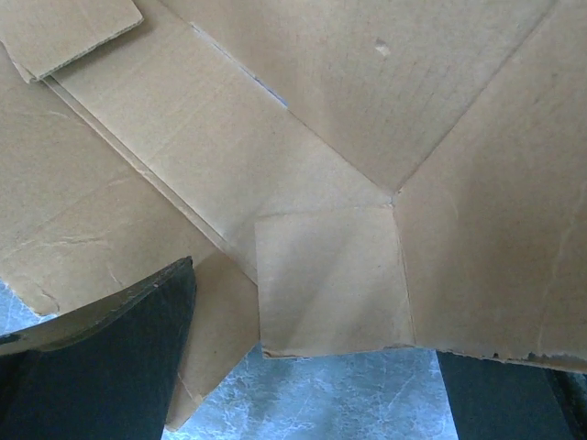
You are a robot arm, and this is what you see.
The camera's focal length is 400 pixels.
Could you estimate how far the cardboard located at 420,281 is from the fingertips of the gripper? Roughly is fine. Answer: Close to 4 cm.
